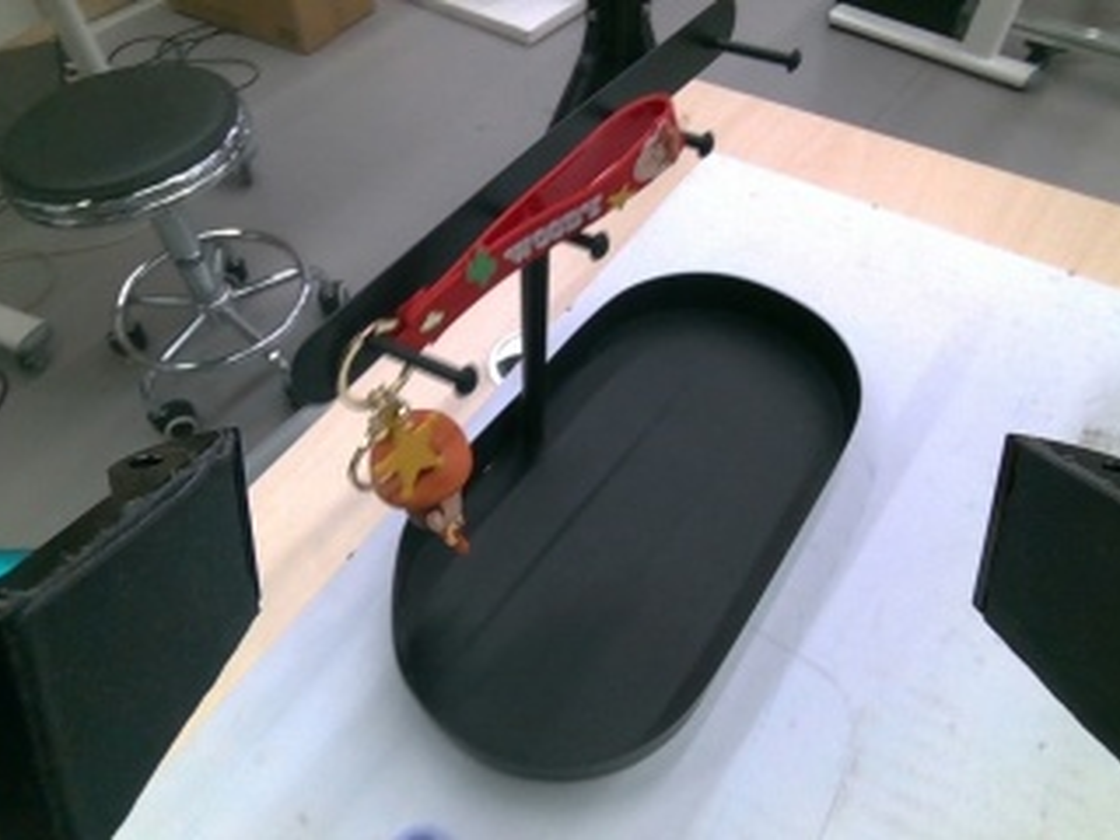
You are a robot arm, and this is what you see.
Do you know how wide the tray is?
Best guess: 6.1 in.
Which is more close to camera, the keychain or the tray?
the keychain
